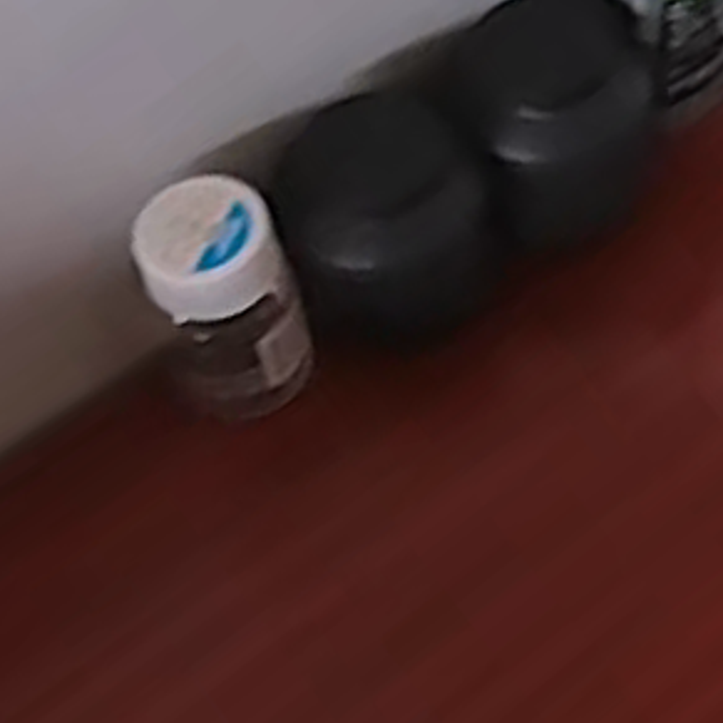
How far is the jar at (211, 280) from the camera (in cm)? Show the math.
Edges: (181, 180), (265, 414)
Actual span ≈ 7.6 cm
Span in pixels = √((265 − 181)² + (414 − 180)²) = 249 px
Focal length ≈ 1540 px
Distance from the camera = focal length × actual span ÷ span in pixels = 1540 × 7.6 ÷ 249 = 47.0 cm
